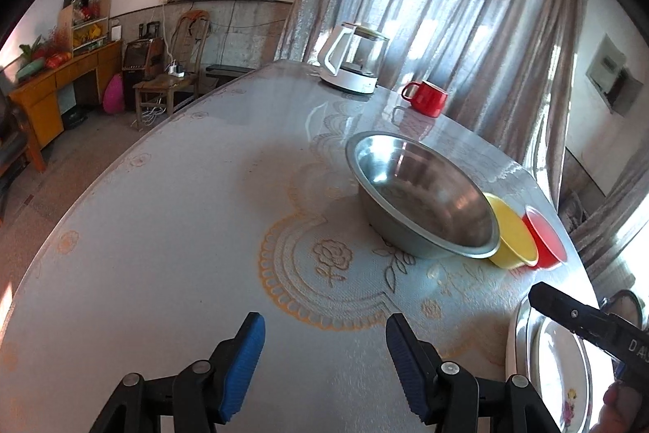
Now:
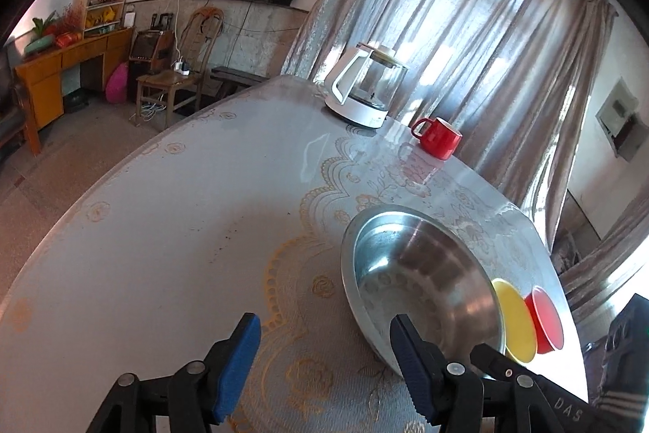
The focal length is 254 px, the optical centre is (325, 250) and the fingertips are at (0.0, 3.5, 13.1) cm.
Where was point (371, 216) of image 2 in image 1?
[362, 137]
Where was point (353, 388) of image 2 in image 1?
[371, 264]
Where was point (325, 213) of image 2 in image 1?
[331, 149]
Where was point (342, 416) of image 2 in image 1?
[364, 286]
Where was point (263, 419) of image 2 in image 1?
[294, 283]
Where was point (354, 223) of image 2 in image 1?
[352, 138]
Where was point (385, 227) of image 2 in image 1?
[379, 147]
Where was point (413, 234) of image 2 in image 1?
[404, 154]
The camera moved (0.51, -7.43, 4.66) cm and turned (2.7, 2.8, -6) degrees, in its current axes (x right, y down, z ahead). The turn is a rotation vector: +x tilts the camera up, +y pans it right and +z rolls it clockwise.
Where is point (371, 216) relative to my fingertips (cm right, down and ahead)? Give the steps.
Match in image 1: (362, 137)
Lens distortion: too large to triangulate
Depth by eye ≈ 19.7 cm
Right of the camera = (x − centre x) × depth / focal length = (371 − 325) × 19.7 / 254 = 3.6 cm
Down from the camera = (y − centre y) × depth / focal length = (216 − 250) × 19.7 / 254 = -2.6 cm
Offset = (right, down, depth) − fingertips = (3.6, -2.6, 19.7) − (0.0, 3.5, 13.1) = (3.6, -6.1, 6.6) cm
Would the fingertips close on that exact spot? no
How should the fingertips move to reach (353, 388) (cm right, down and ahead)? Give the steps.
Match in image 1: (371, 264)
Lens distortion: too large to triangulate
Depth by eye ≈ 16.2 cm
Right of the camera ≈ 2.1 cm
Down from the camera ≈ 9.9 cm
Offset = (right, down, depth) − fingertips = (2.1, 9.9, 16.2) − (0.0, 3.5, 13.1) = (2.1, 6.4, 3.1) cm
Would the fingertips close on that exact spot? no
